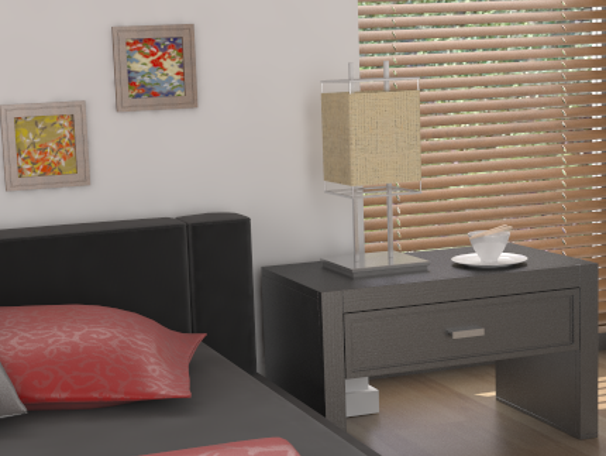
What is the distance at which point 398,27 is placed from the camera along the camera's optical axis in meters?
3.58

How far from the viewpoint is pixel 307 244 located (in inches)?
125

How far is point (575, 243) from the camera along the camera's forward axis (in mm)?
3797

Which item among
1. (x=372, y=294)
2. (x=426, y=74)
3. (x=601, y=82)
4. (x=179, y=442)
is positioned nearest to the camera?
(x=179, y=442)

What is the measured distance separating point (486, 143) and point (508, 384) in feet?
2.41

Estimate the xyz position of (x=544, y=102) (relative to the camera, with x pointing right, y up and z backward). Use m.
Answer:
(0.70, 0.36, -3.71)

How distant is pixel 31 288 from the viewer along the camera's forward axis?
9.04 ft

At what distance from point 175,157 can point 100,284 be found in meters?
0.40

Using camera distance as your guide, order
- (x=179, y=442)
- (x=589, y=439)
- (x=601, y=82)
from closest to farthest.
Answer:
1. (x=179, y=442)
2. (x=589, y=439)
3. (x=601, y=82)

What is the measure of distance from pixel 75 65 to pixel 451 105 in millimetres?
1178

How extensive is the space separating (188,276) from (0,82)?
62 cm

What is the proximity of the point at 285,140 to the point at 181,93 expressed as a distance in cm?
29

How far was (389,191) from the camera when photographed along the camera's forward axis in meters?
3.02

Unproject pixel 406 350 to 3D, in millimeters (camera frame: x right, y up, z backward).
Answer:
(232, -277, -2831)

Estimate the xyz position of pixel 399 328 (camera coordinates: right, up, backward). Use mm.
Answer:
(215, -225, -2817)

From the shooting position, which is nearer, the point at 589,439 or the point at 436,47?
the point at 589,439

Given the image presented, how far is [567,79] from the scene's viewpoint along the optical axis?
3.72 m

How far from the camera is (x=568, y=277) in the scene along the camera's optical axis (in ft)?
9.69

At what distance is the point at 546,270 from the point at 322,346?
1.88 ft

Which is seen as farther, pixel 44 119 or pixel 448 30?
pixel 448 30

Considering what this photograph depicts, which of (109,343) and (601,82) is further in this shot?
(601,82)

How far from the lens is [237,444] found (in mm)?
1873

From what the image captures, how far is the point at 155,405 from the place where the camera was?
228cm
